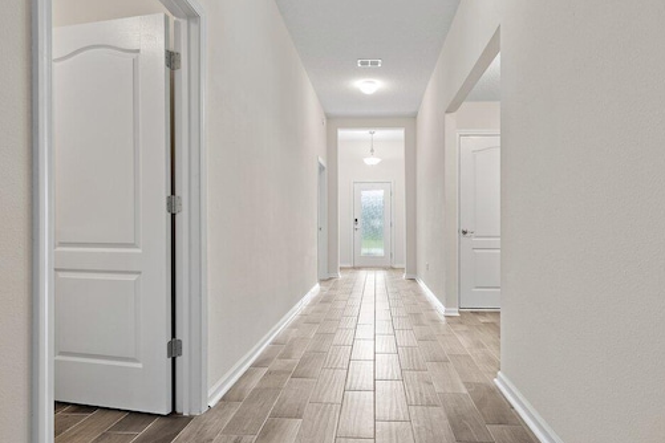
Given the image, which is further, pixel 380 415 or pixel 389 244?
pixel 389 244

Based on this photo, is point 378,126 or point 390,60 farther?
point 378,126

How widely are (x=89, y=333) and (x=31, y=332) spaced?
1329 millimetres

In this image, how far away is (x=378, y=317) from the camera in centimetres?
482

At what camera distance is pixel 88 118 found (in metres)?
2.45

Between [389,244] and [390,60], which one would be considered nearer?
[390,60]

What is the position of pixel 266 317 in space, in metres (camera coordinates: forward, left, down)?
(3.69, 0.52, 0.77)

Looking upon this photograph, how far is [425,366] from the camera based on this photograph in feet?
10.1

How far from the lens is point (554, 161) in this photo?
75.7 inches

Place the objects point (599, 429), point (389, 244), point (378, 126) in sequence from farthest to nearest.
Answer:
point (389, 244) > point (378, 126) > point (599, 429)

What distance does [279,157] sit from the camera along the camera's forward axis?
4.32 meters

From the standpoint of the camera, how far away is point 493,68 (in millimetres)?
4708

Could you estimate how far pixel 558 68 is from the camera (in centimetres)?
188

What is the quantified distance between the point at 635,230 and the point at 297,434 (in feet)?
5.22

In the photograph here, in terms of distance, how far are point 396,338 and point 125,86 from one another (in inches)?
108

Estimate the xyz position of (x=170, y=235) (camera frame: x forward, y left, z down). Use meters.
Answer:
(2.35, 0.80, 0.07)

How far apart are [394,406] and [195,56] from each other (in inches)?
80.9

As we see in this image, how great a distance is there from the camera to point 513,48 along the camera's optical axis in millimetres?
2491

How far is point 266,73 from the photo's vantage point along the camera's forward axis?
380 cm

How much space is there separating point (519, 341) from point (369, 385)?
0.90 m

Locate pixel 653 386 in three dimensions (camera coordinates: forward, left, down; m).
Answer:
(1.20, -0.87, 0.45)

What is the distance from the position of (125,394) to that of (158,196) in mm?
1021

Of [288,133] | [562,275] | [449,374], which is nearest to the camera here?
[562,275]
